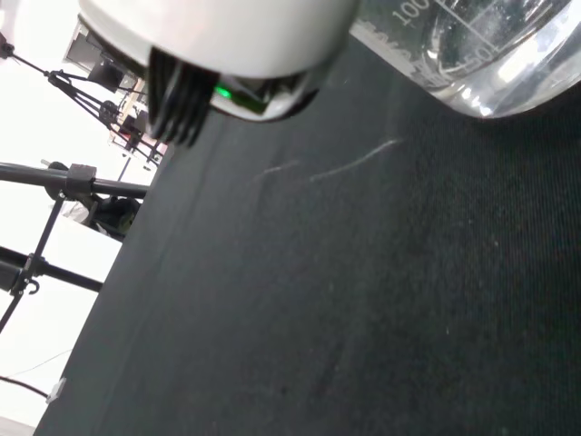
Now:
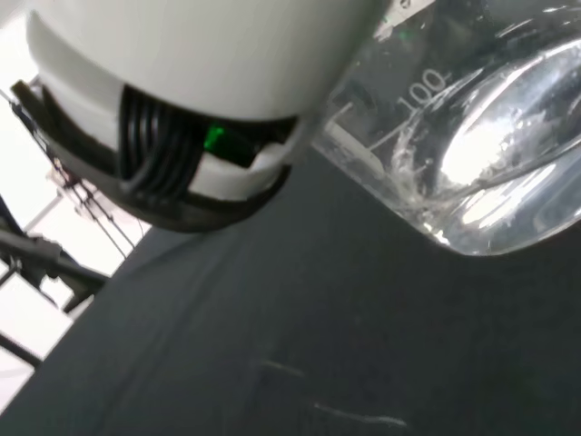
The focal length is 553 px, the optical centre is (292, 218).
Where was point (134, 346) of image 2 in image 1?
[167, 223]
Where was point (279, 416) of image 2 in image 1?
[280, 207]
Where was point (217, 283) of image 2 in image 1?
[226, 136]
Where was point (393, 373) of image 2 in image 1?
[381, 106]
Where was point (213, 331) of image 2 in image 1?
[225, 174]
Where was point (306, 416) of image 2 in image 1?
[303, 193]
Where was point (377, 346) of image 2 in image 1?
[364, 93]
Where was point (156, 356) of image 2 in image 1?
[183, 221]
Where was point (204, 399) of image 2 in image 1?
[220, 230]
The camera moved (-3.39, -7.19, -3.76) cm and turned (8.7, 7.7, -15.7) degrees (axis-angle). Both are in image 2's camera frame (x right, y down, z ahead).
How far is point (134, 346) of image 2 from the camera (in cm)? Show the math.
Same point in image 1: (167, 223)
Lens distortion: small
Without the rotation = (167, 223) rotated by (-8.7, -7.7, 15.7) degrees = (77, 262)
Disparity in y = 262 - 346 = -84 px
Pixels from centre = 262 - 218 = 44 px
Depth = (focal length · move down - pixels from centre · move ahead) / disparity = (553 · (-7.19) - 44 · (-3.76)) / (-84) = (-3976.07 - (-165.44)) / (-84) = -3810.63 / (-84) = 45.4 cm
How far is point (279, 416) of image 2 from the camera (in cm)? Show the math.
Same point in image 1: (280, 207)
Lens distortion: small
Without the rotation = (280, 207) rotated by (-8.7, -7.7, 15.7) degrees = (197, 278)
Disparity in y = 278 - 416 = -138 px
Pixels from centre = 278 - 218 = 60 px
Depth = (focal length · move down - pixels from centre · move ahead) / disparity = (553 · (-7.19) - 60 · (-3.76)) / (-138) = (-3976.07 - (-225.6)) / (-138) = -3750.47 / (-138) = 27.2 cm
